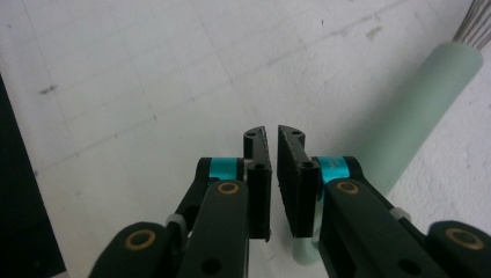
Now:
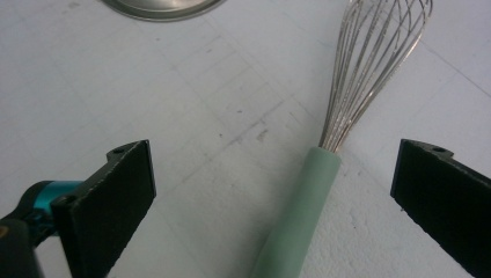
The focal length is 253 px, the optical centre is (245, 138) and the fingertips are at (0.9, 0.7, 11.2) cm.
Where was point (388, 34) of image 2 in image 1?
out of view
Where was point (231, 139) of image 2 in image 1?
[334, 29]
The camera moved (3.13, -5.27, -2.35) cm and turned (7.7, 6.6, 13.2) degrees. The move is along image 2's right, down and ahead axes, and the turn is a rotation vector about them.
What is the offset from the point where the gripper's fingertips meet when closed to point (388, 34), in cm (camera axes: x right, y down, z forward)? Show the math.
Same point in image 1: out of view, so can't triangulate
Depth ≈ 21.6 cm
Right of the camera ≈ 12.4 cm
Down from the camera ≈ -9.0 cm
Offset = (right, down, depth) - fingertips = (12.4, -9.0, 21.6) - (0.9, 0.7, 11.2) = (11.5, -9.7, 10.4) cm
Is that point where the fingertips would close? no
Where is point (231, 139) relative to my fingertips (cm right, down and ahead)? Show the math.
Same point in image 1: (334, 29)
Lens distortion: small
Without the rotation = (334, 29) rotated by (-7.7, -6.6, -13.2) degrees = (278, 57)
Disparity in y = 57 - 139 = -82 px
Pixels from centre = 57 - 138 = -81 px
Depth = (focal length · move down - pixels from centre · move ahead) / disparity = (253 · (-5.27) - (-81) · (-2.35)) / (-82) = (-1333.31 - 190.35) / (-82) = -1523.66 / (-82) = 18.6 cm
Right of the camera = (x - centre x) · depth / focal length = (231 - 245) · 18.6 / 253 = -1.0 cm
Down from the camera = (y - centre y) · depth / focal length = (139 - 138) · 18.6 / 253 = 0.1 cm
Offset = (right, down, depth) - fingertips = (-1.0, 0.1, 18.6) - (0.9, 0.7, 11.2) = (-1.9, -0.6, 7.4) cm
Is that point where the fingertips would close? no
